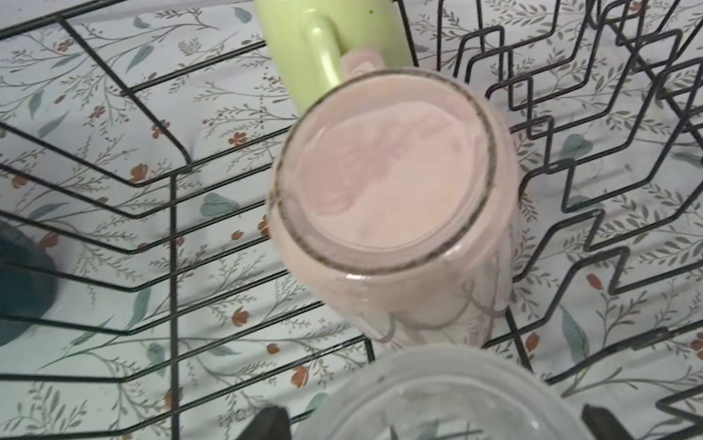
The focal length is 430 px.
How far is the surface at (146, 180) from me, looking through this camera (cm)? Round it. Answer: It's 34 centimetres away.
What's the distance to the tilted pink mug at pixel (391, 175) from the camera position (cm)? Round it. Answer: 13 centimetres, roughly.
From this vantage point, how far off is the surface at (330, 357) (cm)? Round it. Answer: The depth is 27 centimetres.
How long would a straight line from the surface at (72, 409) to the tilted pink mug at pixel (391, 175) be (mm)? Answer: They're about 275 millimetres apart.
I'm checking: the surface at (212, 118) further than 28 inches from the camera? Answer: No
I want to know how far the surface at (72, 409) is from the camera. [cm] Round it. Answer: About 31 centimetres from the camera.
